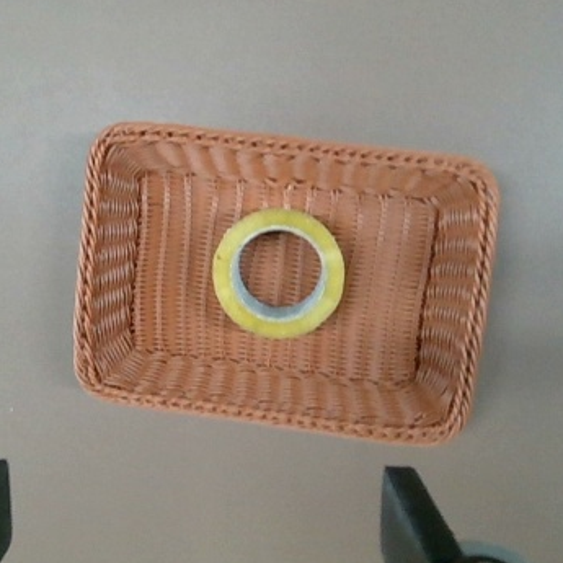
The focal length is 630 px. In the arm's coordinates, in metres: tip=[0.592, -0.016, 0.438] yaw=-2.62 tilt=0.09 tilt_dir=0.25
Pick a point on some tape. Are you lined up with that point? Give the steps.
Tape: pixel (270, 320)
Spot straight below the gripper: (268, 298)
Error right in the image ≈ 0.004 m
Error up in the image ≈ -0.014 m
Image right, in the arm's axes = (cos(yaw), sin(yaw)) = (cos(-2.62), sin(-2.62)) = (-0.867, -0.498)
Image up, in the arm's axes = (-sin(yaw), cos(yaw)) = (0.498, -0.867)
Move = error right · image right + error up · image up = 0.004 · (-0.867, -0.498) + (-0.014) · (0.498, -0.867) = (-0.010, 0.010) m
Goal = tip + move = (0.592, -0.016) + (-0.010, 0.010) = (0.582, -0.006) m
Length of the move = √((-0.010)² + 0.010²) = 0.014 m
Lined up (within 0.02 m)? 0.014 < 0.02, so yes
